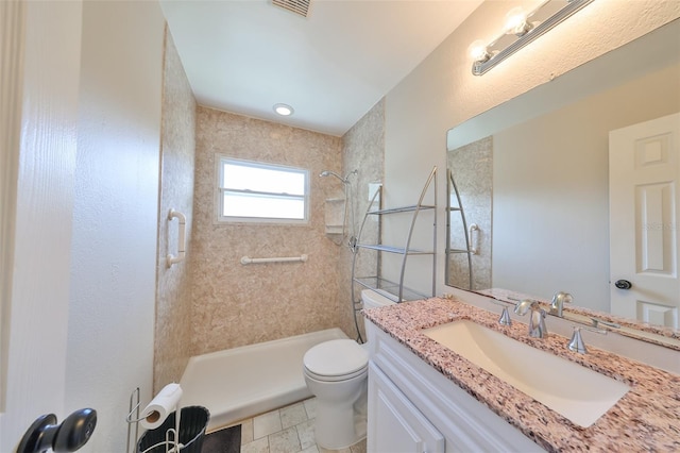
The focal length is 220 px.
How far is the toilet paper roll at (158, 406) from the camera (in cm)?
85.6
